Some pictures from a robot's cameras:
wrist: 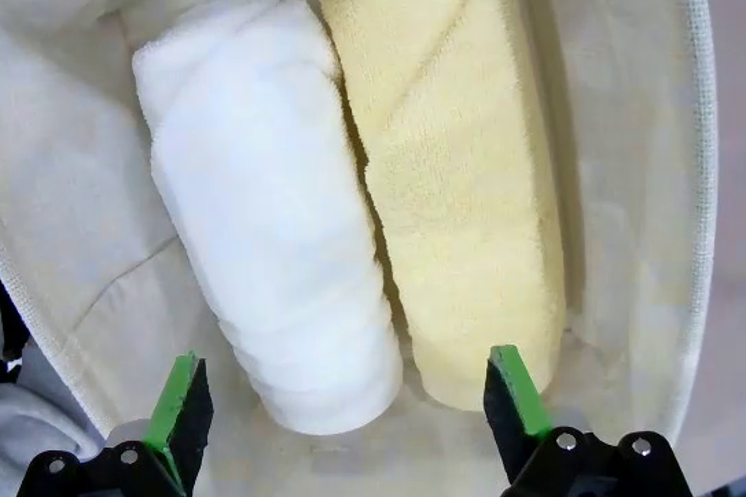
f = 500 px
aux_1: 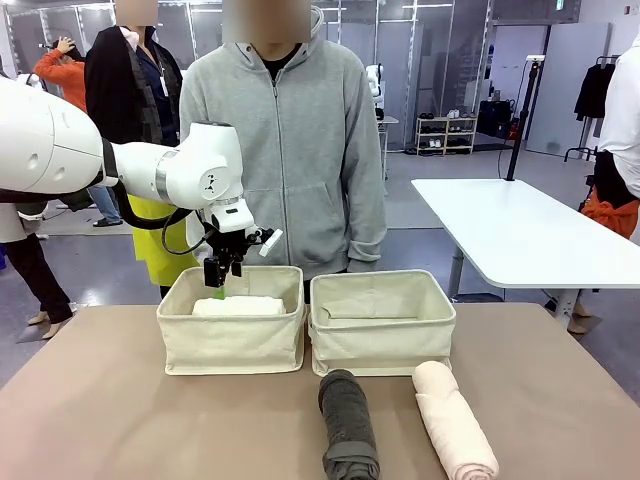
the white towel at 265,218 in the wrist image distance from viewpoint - 7.9 in
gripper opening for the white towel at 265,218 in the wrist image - 3.3 in
